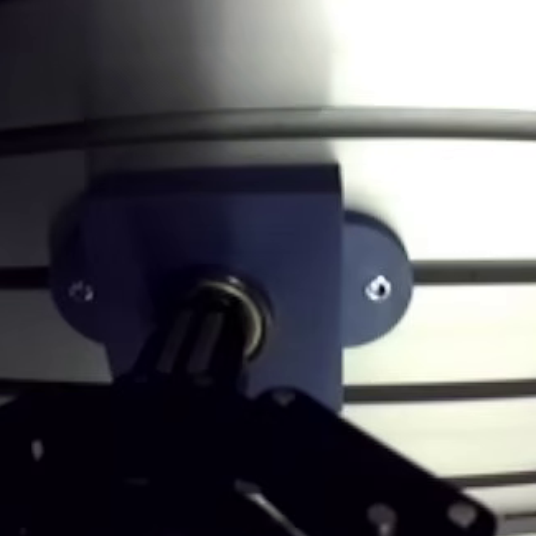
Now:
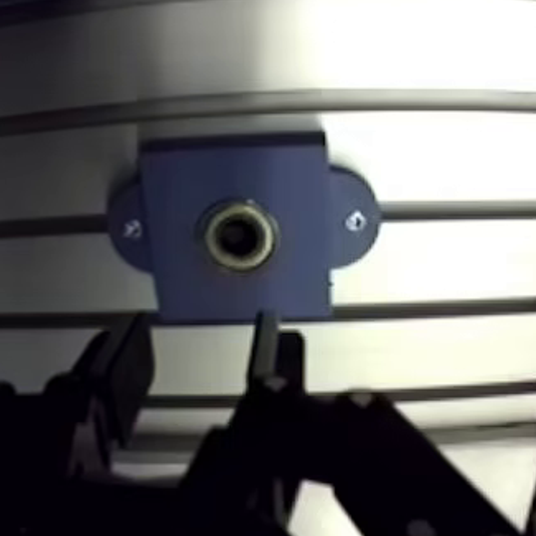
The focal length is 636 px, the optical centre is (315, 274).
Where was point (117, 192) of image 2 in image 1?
[64, 241]
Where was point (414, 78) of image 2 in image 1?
[457, 94]
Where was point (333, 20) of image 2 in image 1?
[345, 11]
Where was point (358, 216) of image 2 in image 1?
[382, 283]
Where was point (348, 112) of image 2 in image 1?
[364, 140]
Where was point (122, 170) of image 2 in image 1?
[68, 211]
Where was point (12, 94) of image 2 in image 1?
out of view
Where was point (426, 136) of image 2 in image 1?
[469, 173]
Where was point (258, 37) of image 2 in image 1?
[237, 33]
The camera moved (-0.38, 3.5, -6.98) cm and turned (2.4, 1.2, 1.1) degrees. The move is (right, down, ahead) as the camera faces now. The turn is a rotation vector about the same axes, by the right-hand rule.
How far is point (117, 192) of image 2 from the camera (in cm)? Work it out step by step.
In image 1: (64, 241)
Lens distortion: too large to triangulate
Depth ≈ 26.9 cm
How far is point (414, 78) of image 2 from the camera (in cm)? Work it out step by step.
In image 1: (457, 94)
Lens distortion: too large to triangulate
Depth ≈ 25.2 cm
